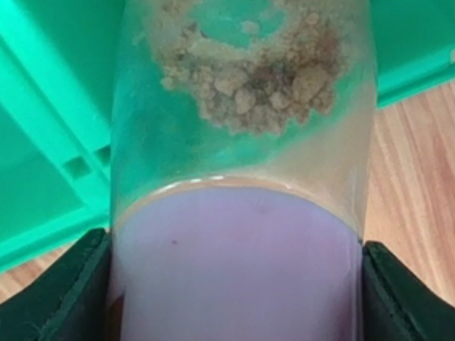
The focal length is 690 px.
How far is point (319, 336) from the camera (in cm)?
10.8
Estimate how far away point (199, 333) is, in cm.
10.3
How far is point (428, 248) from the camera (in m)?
0.331
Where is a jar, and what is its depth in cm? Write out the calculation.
Position in the image: (244, 80)
Opposite edges: (113, 181), (366, 193)
Apparent size = √((366 - 113)² + (193 - 181)²) = 253 px
Actual size ≈ 4.8 cm
Distance = focal length × actual size / apparent size = 690 × 4.8 / 253 = 13.1 cm
